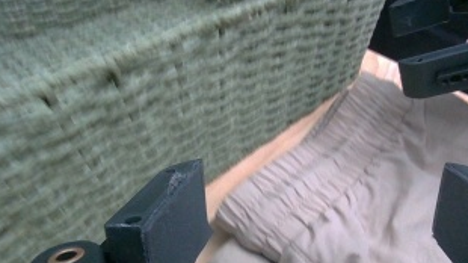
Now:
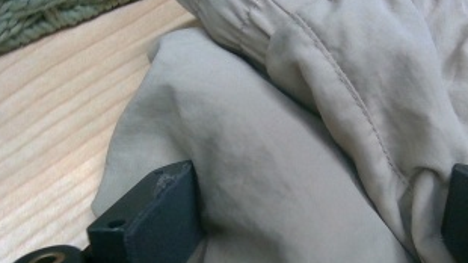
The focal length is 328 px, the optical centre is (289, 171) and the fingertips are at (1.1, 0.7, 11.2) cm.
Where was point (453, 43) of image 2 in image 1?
[387, 215]
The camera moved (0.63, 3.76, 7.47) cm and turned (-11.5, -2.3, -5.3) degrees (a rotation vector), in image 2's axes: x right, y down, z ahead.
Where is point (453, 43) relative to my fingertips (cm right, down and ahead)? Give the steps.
Match in image 1: (387, 215)
Lens distortion: small
Without the rotation = (387, 215) rotated by (11.5, 2.3, 5.3) degrees = (399, 159)
Shift in y = 159 - 43 = 116 px
Pixels from centre = 159 - 171 = -12 px
Depth = (focal length · move down - pixels from centre · move ahead) / shift = (328 · 3.76 - (-12) · 7.47) / 116 = (1233.28 - (-89.64)) / 116 = 1322.92 / 116 = 11.4 cm
Right of the camera = (x - centre x) · depth / focal length = (453 - 289) · 11.4 / 328 = 5.7 cm
Down from the camera = (y - centre y) · depth / focal length = (43 - 171) · 11.4 / 328 = -4.4 cm
From the fingertips = (right, down, depth) - fingertips = (5.7, -4.4, 11.4) - (1.1, 0.7, 11.2) = (4.6, -5.1, 0.2) cm
Is that point where the fingertips would close? no
